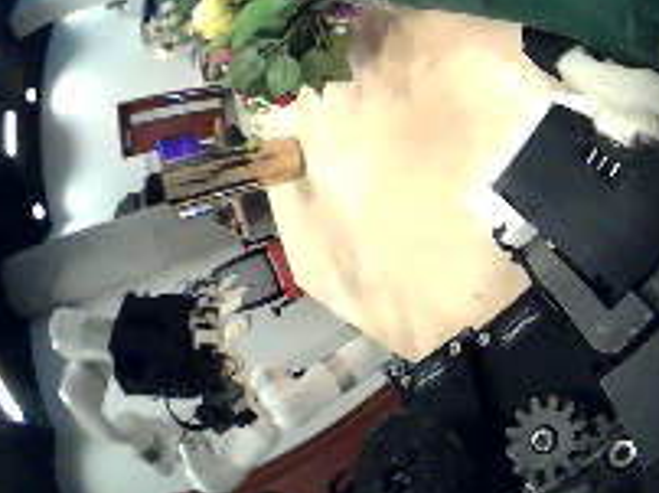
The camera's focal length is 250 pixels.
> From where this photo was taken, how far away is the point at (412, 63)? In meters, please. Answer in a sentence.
The camera sees the point at (412, 63) at a depth of 0.220 meters.
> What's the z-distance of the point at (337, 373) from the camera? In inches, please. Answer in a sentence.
The point at (337, 373) sits 21.4 inches from the camera.
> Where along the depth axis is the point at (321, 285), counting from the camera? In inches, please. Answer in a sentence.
The distance between the lens and the point at (321, 285) is 28.4 inches.
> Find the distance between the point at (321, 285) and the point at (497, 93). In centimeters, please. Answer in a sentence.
The actual distance between the point at (321, 285) and the point at (497, 93) is close to 63.7 centimeters.
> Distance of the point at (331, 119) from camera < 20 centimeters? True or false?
False.
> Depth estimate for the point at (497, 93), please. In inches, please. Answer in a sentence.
In camera coordinates, the point at (497, 93) has a depth of 6.2 inches.
